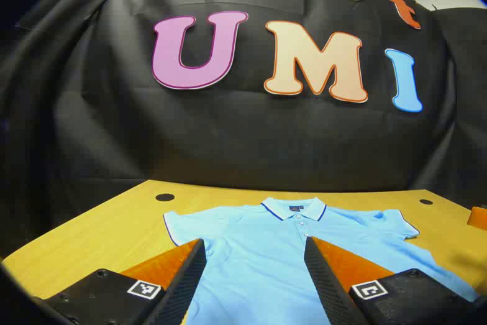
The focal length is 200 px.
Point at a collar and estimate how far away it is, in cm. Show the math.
Location: (276, 205)
Endpoints: (266, 208), (325, 209)
Apparent span = sqrt((325 - 266)^2 + (209 - 208)^2) = 59 px
Physical span ≈ 14.3 cm
Depth = focal length * physical span / apparent span = 200 * 14.3 / 59 = 48.5 cm
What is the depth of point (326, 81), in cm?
52.5
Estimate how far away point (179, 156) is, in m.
0.588
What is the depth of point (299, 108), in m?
0.548
